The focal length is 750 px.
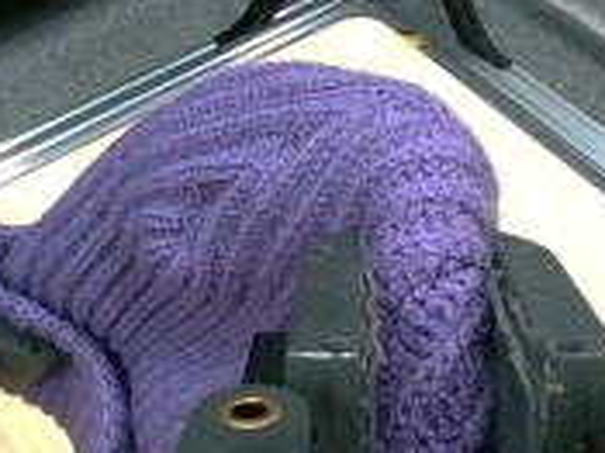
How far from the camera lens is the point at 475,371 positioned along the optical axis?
0.290 ft

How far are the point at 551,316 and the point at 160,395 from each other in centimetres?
12.1

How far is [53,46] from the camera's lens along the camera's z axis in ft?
5.068

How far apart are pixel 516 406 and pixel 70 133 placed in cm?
139.2

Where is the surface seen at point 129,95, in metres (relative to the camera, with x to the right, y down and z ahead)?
(-0.319, -0.245, 1.440)

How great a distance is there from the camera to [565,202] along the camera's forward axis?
0.469 m

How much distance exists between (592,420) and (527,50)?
1.497m

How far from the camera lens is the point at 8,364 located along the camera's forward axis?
8.06 inches

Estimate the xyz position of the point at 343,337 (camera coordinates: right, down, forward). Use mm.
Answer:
(4, 11, 78)

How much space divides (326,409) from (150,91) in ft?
4.676

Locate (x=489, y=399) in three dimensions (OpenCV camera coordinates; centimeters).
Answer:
(2.3, 2.1, 8.8)

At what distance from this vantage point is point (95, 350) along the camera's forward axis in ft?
0.634

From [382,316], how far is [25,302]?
0.448 ft

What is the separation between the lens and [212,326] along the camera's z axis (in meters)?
0.165

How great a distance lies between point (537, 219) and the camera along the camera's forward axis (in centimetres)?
46.1

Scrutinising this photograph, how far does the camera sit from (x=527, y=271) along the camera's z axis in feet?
0.291

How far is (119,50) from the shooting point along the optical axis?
1.534 m
